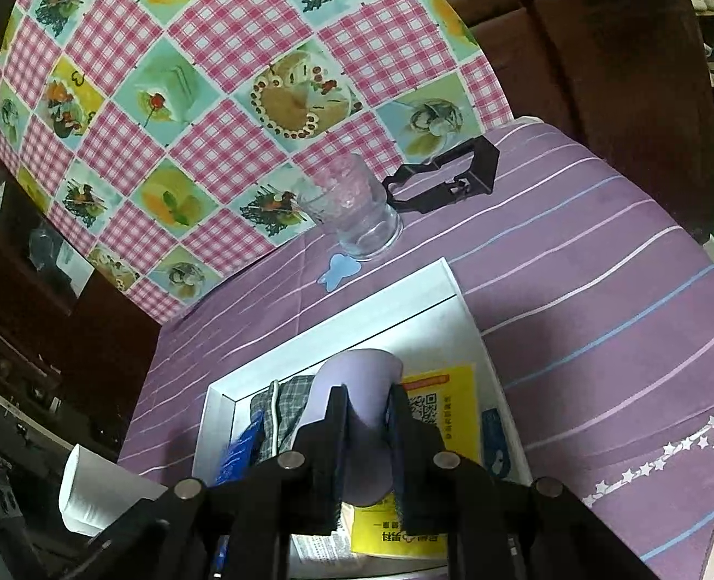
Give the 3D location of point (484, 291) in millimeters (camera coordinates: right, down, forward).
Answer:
(98, 1, 247)

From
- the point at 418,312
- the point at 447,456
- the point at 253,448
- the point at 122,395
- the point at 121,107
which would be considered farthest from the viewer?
the point at 122,395

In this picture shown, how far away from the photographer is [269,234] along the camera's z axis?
530 millimetres

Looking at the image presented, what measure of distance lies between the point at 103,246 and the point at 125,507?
482 millimetres

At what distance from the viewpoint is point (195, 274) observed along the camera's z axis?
0.58 meters

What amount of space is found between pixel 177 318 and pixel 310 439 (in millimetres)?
653

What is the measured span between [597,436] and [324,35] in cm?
42.9

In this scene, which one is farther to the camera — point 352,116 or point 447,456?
point 352,116

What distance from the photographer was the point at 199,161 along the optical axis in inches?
15.89

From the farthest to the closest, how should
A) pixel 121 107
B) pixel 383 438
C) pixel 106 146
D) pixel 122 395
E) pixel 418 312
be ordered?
pixel 122 395, pixel 106 146, pixel 121 107, pixel 418 312, pixel 383 438

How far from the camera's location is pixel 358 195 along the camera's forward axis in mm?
321

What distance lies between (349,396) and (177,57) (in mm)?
412

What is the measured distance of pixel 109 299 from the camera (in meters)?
0.63

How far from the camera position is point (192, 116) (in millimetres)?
349

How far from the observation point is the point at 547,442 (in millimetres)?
150

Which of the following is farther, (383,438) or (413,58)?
(413,58)

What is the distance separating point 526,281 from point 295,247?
361mm

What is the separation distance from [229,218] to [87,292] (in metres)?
0.48

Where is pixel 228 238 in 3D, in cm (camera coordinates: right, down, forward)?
(-21.2, -8.7, 52.2)

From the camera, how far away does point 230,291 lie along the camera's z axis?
0.57 m

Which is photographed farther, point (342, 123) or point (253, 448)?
point (342, 123)

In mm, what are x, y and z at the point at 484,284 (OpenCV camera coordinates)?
(100, -5, 251)

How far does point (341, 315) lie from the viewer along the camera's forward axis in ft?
0.88
